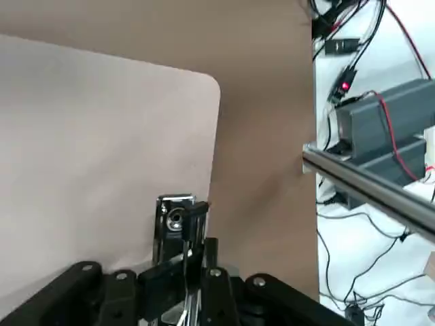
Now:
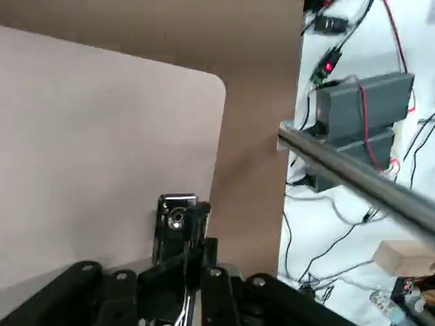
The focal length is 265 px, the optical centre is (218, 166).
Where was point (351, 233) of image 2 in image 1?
[394, 246]
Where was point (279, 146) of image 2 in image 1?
[304, 168]
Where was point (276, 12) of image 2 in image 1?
[286, 44]
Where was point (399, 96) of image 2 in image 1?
[426, 103]
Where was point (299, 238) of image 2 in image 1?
[337, 255]
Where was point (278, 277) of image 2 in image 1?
[321, 298]
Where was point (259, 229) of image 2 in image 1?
[295, 251]
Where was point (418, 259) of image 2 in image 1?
out of view
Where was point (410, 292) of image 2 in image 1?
out of view
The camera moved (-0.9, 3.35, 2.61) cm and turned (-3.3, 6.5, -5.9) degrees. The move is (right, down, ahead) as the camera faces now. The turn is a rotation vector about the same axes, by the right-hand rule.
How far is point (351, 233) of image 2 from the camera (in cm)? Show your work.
Match in image 1: (394, 246)
Lens distortion: small
Without the rotation = (394, 246) rotated by (3.3, -6.5, 5.9) degrees = (344, 240)
Disparity in x = 344 - 351 = -7 px, too small to triangulate
Depth ≈ 90.4 cm
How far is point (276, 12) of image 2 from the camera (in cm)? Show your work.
Match in image 1: (286, 44)
Lens distortion: small
Without the rotation = (286, 44) rotated by (3.3, -6.5, 5.9) degrees = (269, 35)
Disparity in y = 35 - 12 = 23 px
Pixels from centre = 35 - 166 = -131 px
Depth = (focal length × move down - pixels from centre × move ahead) / disparity = (265 × 3.35 - (-131) × 2.61) / 23 = (887.75 - (-341.91)) / 23 = 1229.66 / 23 = 53.5 cm
